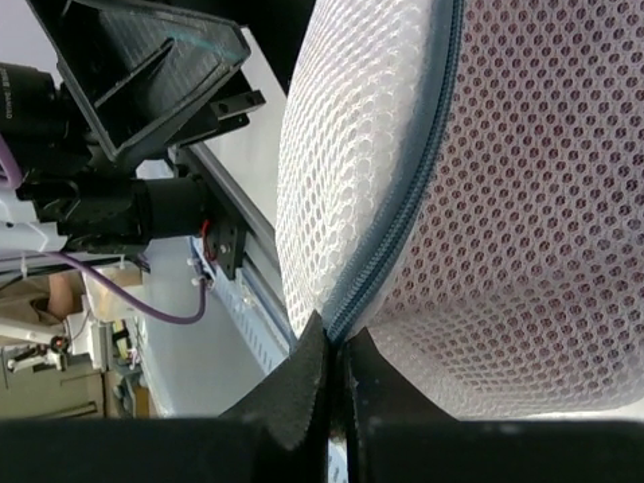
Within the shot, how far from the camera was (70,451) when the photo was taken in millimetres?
33

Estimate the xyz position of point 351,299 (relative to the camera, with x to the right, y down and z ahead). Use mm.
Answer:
(7, 13, 115)

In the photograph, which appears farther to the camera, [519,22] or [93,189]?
[93,189]

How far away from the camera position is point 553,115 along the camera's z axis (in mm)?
132

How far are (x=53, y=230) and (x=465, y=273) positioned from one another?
0.401 metres

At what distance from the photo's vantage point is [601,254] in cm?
13.2

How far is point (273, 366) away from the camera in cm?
47.0

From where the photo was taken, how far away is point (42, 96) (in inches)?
11.85

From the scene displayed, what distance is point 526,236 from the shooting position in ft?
0.441

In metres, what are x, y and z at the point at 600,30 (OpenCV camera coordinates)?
(0.070, -0.053, 0.128)

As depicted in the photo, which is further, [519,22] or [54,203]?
[54,203]

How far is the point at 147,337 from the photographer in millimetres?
957

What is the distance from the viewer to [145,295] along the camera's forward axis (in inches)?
36.51

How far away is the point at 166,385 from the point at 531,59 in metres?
0.859

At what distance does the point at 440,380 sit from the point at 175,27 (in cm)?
15.3

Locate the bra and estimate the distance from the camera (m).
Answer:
(549, 233), 0.133 m

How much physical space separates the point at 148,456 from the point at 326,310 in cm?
8.8

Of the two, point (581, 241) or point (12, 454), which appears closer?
point (12, 454)
